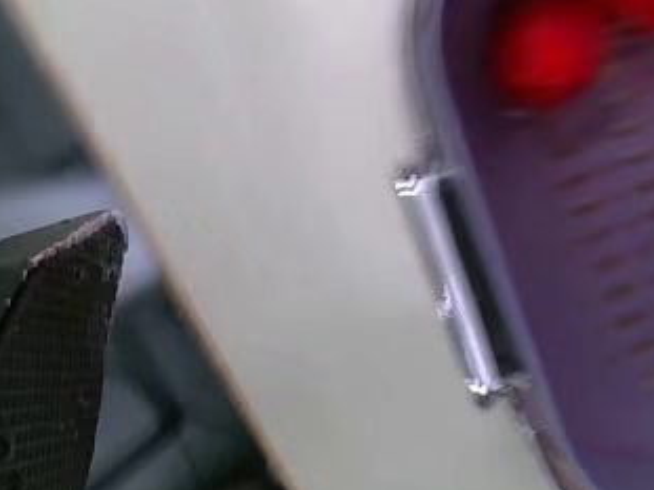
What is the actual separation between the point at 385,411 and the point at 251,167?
0.079m

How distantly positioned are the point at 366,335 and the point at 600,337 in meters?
0.063

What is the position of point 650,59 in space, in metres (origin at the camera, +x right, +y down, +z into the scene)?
(0.085, -0.049, 0.211)

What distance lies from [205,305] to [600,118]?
0.398 ft

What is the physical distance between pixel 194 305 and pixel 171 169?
0.132ft

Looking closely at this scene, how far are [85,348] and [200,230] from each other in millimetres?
153

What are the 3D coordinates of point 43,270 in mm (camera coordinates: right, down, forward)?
(-26, 2, 77)

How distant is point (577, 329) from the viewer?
21.5 cm

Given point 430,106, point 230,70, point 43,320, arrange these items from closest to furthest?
1. point 43,320
2. point 430,106
3. point 230,70

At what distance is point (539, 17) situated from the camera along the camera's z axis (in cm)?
18.6

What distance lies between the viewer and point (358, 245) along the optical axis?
23.5cm

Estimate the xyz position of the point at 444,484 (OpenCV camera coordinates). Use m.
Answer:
(0.033, 0.067, 0.238)

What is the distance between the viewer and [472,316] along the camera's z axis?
161mm

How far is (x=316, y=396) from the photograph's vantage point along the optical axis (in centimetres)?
24.0

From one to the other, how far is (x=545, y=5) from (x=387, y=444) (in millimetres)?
128

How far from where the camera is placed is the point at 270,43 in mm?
233

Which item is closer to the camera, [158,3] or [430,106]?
[430,106]

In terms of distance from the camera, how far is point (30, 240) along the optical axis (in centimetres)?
8.4

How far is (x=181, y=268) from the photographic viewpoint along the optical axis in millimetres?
240

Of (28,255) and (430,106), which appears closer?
(28,255)

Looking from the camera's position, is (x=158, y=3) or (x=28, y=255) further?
(x=158, y=3)

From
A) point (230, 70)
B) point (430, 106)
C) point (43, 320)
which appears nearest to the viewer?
point (43, 320)

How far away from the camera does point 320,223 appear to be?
23.5cm
